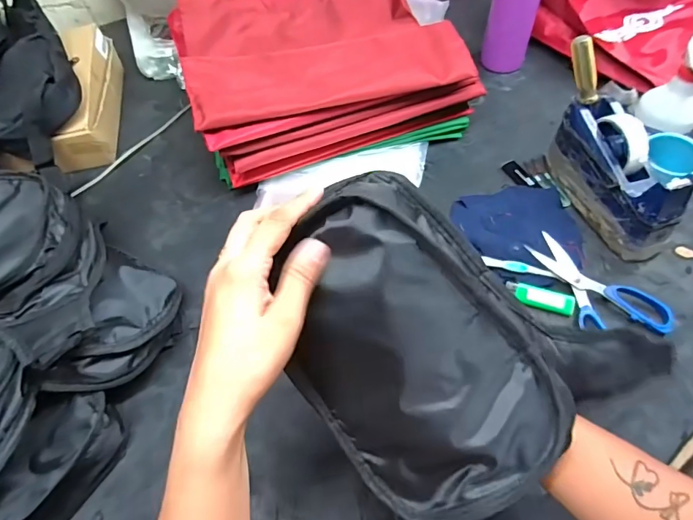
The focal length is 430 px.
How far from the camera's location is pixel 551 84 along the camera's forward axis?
0.732m

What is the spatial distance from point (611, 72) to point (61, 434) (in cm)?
91.0

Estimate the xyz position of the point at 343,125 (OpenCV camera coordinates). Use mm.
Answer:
(-4, -196, 614)

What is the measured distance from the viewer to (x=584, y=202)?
57.4 centimetres

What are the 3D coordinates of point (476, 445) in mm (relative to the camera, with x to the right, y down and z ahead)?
(83, 117, 281)

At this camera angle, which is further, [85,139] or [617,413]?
[85,139]

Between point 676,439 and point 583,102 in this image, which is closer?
point 676,439

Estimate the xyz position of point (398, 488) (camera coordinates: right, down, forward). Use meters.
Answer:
(0.039, 0.167, 0.331)

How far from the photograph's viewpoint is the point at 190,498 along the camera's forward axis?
9.81 inches

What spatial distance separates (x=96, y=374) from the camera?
450 mm

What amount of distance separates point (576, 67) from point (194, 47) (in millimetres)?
573

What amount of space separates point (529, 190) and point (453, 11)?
53.3cm

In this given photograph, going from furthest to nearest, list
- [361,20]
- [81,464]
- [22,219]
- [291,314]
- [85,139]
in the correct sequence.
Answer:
[361,20] → [85,139] → [22,219] → [81,464] → [291,314]

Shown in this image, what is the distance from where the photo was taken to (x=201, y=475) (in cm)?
24.8

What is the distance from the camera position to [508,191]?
0.606 metres

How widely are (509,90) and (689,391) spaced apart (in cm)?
52.8

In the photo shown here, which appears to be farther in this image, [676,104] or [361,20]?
[361,20]

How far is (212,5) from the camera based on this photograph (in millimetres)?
700

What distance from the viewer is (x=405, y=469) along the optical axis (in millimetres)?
321

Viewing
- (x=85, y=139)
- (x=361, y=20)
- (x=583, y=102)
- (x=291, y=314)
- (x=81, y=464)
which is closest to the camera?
(x=291, y=314)

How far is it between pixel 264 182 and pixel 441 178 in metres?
0.268

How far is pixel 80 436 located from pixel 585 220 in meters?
0.632

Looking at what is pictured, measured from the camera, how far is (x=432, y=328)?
0.280m
